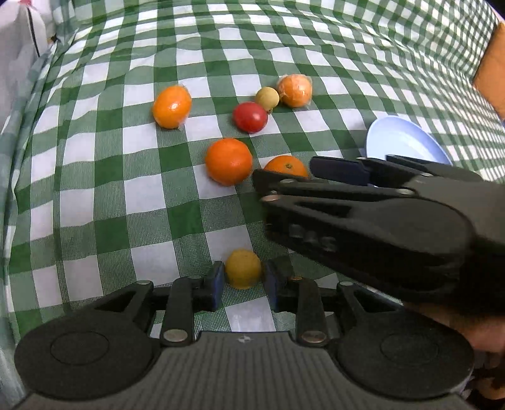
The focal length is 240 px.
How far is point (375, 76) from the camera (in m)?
0.31
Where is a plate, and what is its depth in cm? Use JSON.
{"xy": [391, 134], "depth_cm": 25.0}
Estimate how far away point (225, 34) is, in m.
0.27
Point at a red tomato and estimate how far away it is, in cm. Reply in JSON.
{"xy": [249, 115], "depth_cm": 21.0}
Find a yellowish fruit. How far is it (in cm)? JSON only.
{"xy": [242, 266], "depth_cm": 14.5}
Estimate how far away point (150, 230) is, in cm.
17.0
